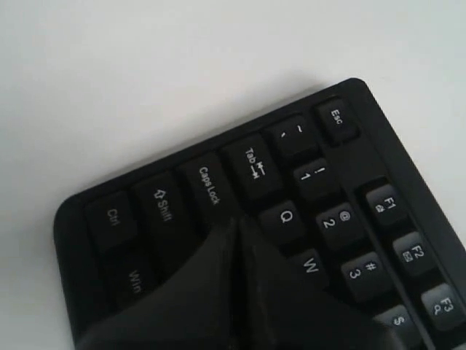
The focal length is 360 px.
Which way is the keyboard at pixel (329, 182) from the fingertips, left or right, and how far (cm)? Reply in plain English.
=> Just about 3.5 cm right.
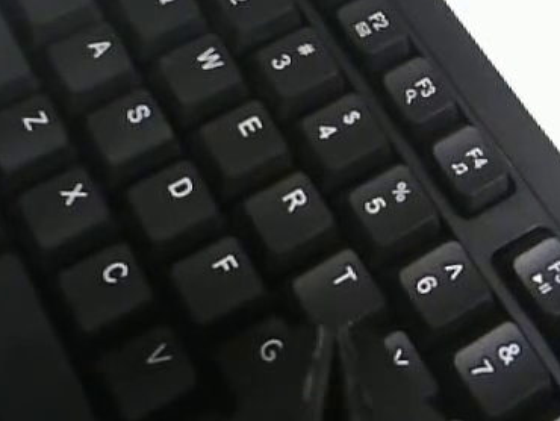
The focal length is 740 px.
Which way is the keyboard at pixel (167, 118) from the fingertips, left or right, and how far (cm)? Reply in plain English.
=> Just about 3.4 cm left.
